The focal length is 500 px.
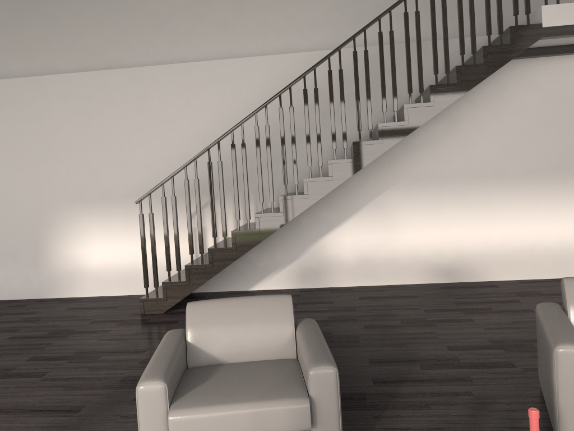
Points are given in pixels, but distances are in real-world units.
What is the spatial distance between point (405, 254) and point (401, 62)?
2.39m

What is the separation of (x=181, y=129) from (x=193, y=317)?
13.0ft

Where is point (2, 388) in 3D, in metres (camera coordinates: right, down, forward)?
(-2.12, 1.42, 3.69)

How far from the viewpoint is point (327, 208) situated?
6326mm

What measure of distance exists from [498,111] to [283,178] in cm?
283

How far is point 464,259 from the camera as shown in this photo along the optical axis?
6171 mm

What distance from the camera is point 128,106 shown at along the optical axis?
6.54 meters

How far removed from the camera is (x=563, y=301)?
119 inches

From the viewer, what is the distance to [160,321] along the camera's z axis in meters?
5.26

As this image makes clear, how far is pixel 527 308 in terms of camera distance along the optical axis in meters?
4.89

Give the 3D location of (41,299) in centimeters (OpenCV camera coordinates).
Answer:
(-331, 140, 670)

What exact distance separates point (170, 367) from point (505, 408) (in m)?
1.94

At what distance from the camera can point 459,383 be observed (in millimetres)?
3278

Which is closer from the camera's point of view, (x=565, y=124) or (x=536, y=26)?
(x=536, y=26)

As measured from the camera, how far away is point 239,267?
21.2ft

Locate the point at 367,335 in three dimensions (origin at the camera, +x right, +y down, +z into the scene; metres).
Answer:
(0.71, 1.22, 4.36)

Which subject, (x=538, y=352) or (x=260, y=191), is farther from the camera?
(x=260, y=191)

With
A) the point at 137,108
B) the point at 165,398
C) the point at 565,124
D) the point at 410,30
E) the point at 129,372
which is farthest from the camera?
the point at 410,30

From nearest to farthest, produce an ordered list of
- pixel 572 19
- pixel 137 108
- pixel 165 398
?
pixel 165 398 < pixel 572 19 < pixel 137 108

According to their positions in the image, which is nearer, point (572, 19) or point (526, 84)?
point (572, 19)

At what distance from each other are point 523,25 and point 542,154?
171 centimetres

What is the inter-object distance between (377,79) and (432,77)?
67 centimetres

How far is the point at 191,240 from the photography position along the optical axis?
18.1 feet
